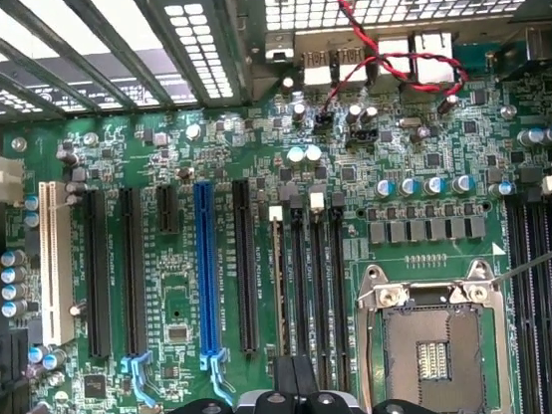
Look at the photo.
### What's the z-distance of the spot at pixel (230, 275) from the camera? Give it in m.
0.212 metres

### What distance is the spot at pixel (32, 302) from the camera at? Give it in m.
0.210 metres

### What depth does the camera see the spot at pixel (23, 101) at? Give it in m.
0.193 metres

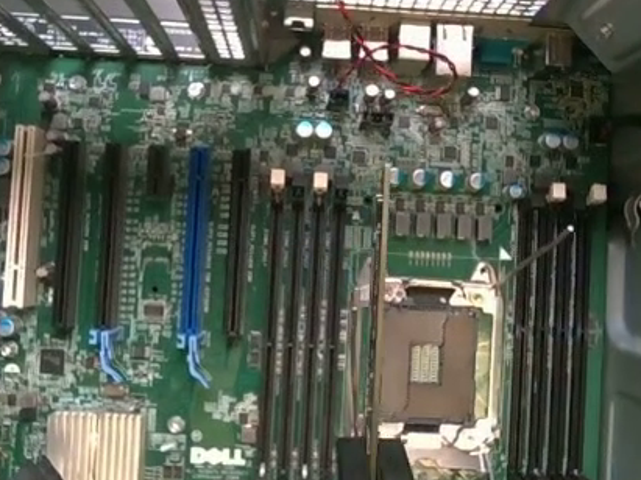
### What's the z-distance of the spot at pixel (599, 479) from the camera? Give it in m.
0.307 metres

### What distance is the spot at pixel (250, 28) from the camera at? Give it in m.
0.255 metres

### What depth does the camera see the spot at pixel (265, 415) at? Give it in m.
0.302 metres

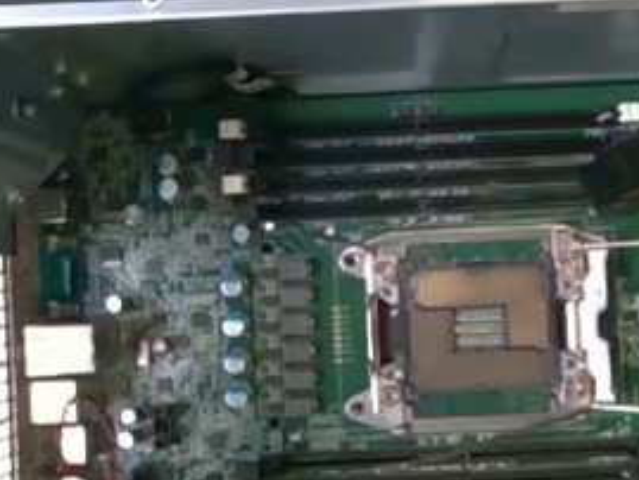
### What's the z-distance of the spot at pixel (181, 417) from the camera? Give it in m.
0.364 metres

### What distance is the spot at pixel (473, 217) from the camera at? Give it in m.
0.355 metres

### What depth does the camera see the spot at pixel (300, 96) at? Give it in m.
0.362 metres

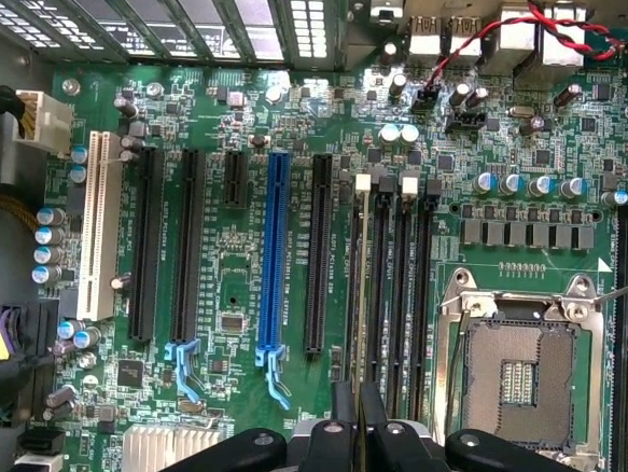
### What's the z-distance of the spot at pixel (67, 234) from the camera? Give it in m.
0.206 metres

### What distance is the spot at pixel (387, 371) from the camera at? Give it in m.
0.196 metres

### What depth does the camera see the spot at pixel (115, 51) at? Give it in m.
0.198 metres

